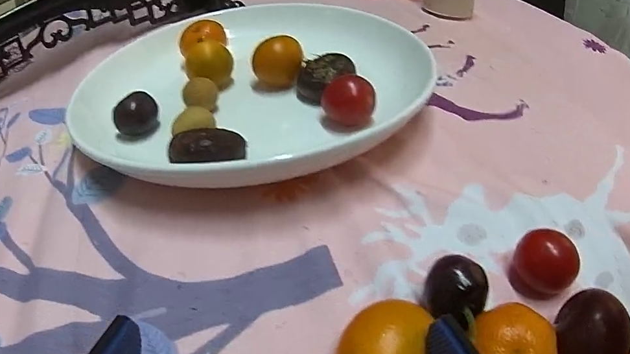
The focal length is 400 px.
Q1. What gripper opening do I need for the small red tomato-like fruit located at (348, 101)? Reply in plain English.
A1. To fit around the small red tomato-like fruit located at (348, 101), the fingers should spread 3.0 cm.

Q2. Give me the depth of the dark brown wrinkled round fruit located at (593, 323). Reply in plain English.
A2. In this image, the depth of the dark brown wrinkled round fruit located at (593, 323) is roughly 10.8 cm.

